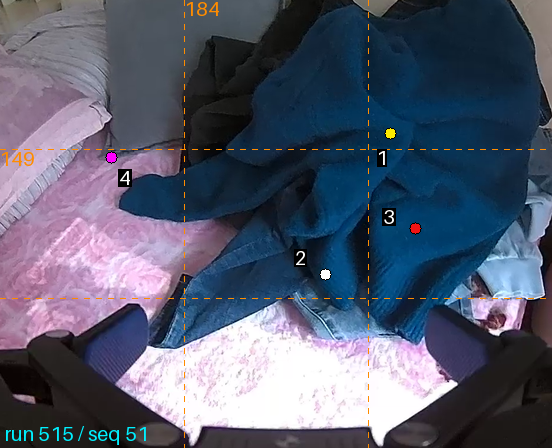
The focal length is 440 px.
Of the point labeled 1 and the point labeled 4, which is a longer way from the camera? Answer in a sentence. As for the point labeled 1 and the point labeled 4, the farther away is the point labeled 4.
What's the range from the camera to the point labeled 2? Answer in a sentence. The camera depth at the point labeled 2 is 0.570 m.
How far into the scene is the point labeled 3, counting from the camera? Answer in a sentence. Measured from the camera, the point labeled 3 is 0.532 m away.
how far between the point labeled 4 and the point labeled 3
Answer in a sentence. The point labeled 3 lies at a distance from the point labeled 4 of about 0.654 m.
